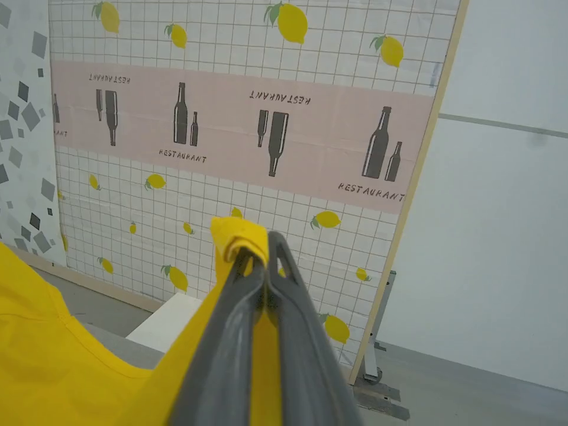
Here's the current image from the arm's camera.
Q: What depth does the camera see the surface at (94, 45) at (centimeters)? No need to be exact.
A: roughly 88 centimeters
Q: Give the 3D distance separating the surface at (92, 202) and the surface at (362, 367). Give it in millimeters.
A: roughly 1151 millimeters
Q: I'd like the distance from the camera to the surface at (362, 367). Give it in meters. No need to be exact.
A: roughly 1.00 meters
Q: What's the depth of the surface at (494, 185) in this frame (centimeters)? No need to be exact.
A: roughly 91 centimeters
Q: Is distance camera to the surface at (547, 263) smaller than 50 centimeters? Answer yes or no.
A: no
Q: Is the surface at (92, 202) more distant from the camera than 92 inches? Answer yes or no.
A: no
